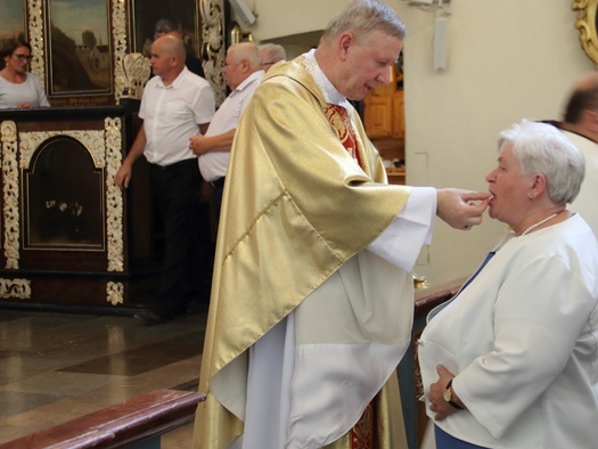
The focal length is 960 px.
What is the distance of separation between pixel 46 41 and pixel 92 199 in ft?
7.11

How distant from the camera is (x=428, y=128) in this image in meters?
7.31

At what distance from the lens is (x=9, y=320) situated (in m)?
6.57

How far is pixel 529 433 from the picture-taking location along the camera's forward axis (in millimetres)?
2201

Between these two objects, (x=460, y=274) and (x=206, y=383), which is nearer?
(x=206, y=383)

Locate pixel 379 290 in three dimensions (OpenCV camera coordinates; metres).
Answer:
(0.24, 0.19, 2.80)

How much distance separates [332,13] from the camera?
7520 millimetres

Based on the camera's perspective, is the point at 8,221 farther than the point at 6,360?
Yes

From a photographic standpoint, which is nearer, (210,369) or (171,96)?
(210,369)

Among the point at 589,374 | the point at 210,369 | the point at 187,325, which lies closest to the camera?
the point at 589,374

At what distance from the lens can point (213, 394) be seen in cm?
280

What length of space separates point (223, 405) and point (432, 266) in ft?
15.4

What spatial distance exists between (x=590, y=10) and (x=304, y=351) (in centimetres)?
462

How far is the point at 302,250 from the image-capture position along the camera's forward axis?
8.91ft

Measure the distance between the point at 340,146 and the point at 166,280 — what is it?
3735 millimetres

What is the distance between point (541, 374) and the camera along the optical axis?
212cm

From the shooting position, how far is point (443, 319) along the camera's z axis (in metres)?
2.35

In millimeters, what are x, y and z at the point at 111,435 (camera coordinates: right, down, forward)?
(-333, 375, 1724)

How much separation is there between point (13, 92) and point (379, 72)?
18.8 ft

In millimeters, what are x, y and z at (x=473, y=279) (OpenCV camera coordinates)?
(440, 140, 2407)

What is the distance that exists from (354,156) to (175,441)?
163cm

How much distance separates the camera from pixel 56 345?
5.62 m

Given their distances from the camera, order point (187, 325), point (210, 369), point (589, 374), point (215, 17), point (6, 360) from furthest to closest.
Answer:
point (215, 17) → point (187, 325) → point (6, 360) → point (210, 369) → point (589, 374)
